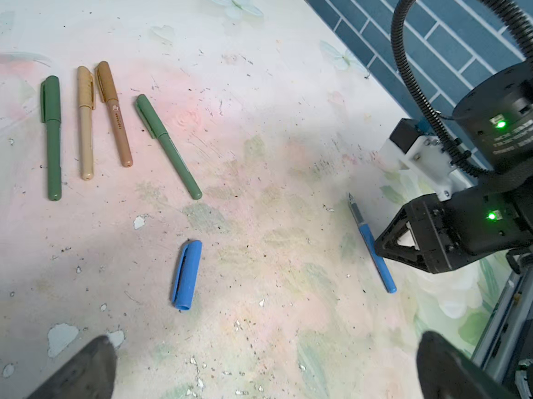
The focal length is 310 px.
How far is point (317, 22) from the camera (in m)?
0.677
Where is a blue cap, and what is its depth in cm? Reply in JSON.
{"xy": [191, 252], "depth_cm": 29.0}
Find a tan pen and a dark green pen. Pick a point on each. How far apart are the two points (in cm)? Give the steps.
Tan pen: pixel (105, 78), depth ≈ 35.9 cm
Dark green pen: pixel (151, 120), depth ≈ 35.3 cm
Gap across the image ≈ 7.3 cm
Depth gap = 35.9 − 35.3 = 0.6 cm
Total distance = √(gap across the image² + depth gap²) = √(7.3² + 0.6²) = 7.3 cm
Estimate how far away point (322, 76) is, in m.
0.570
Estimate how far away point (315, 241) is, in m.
0.364
